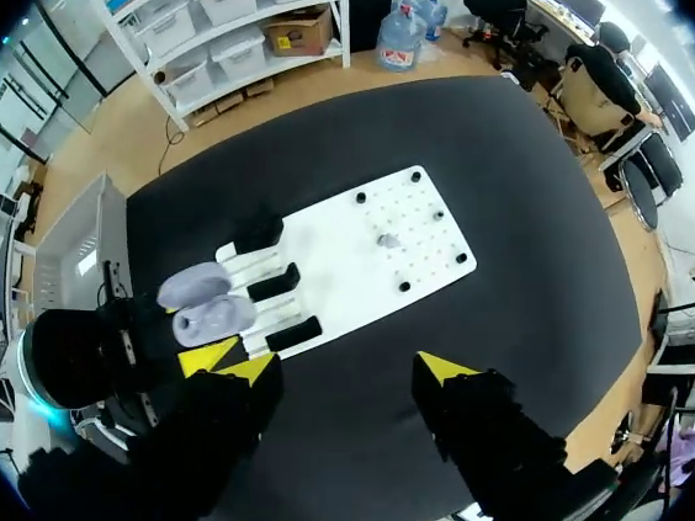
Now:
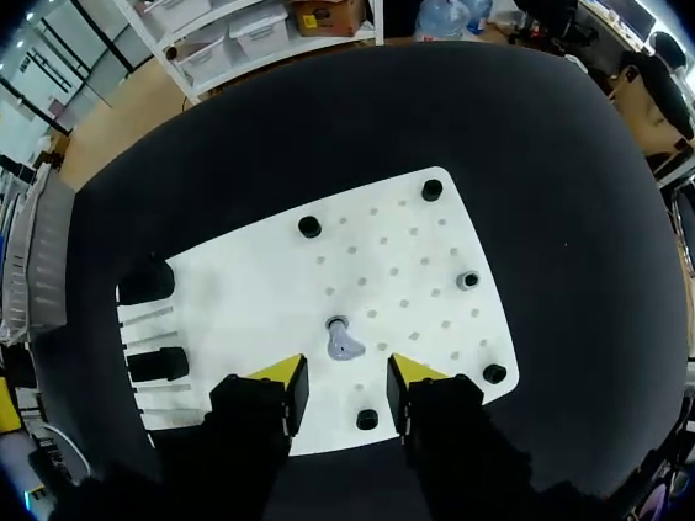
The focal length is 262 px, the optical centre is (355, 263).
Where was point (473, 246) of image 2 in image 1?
[440, 202]
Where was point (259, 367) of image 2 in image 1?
[343, 272]
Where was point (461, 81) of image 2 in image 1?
[425, 113]
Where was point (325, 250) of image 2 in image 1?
[369, 209]
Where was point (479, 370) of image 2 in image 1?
[454, 258]
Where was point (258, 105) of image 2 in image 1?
[306, 132]
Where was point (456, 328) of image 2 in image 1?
[438, 239]
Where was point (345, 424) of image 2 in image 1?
[394, 294]
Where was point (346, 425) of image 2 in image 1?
[394, 295]
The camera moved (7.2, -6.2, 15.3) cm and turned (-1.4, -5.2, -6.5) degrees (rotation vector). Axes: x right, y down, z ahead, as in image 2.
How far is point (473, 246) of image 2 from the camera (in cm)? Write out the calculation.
In image 1: (440, 202)
Lens distortion: too large to triangulate
Depth ≈ 15.2 cm
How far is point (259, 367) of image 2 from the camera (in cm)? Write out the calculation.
In image 1: (343, 272)
Lens distortion: too large to triangulate
Depth ≈ 14.5 cm
